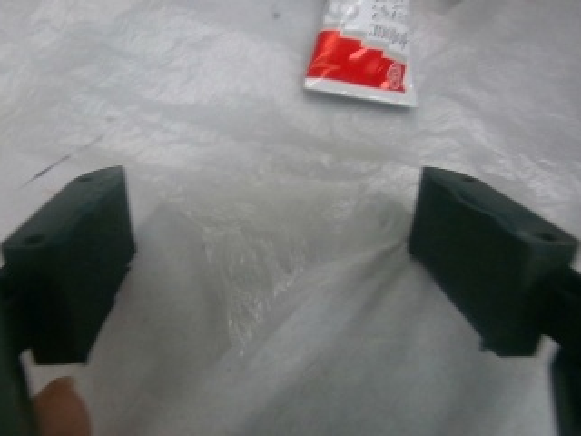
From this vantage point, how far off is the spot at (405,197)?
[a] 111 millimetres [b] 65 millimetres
[a]
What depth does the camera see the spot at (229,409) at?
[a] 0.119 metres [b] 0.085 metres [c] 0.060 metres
[b]
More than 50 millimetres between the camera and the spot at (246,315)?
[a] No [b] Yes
[b]
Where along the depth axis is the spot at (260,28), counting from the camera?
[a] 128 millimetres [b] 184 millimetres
[a]
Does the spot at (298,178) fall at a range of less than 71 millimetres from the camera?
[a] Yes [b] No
[b]
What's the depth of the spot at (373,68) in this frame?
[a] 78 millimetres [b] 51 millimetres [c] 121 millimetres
[c]
